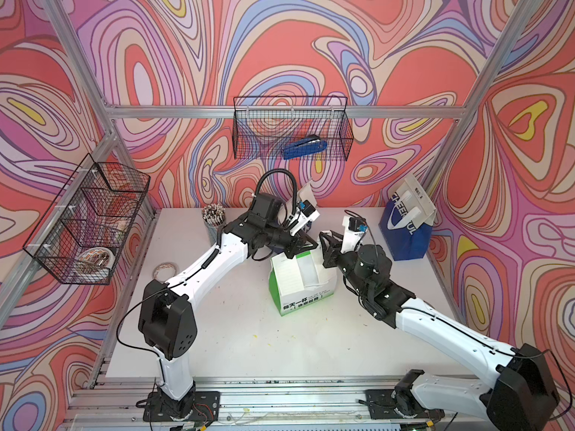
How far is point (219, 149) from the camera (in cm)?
104.1
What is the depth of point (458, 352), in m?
0.47
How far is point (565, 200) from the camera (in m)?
0.61
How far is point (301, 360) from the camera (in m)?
0.84
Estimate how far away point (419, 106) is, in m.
0.91
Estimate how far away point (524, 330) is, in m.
0.73
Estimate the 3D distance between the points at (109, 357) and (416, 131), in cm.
127.9
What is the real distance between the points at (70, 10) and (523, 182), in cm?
126.2
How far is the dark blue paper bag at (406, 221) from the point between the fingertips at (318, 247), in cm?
38.9
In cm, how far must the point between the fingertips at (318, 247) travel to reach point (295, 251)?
7.6
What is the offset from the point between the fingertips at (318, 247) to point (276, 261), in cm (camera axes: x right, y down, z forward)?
-11.6, 3.7, -1.3
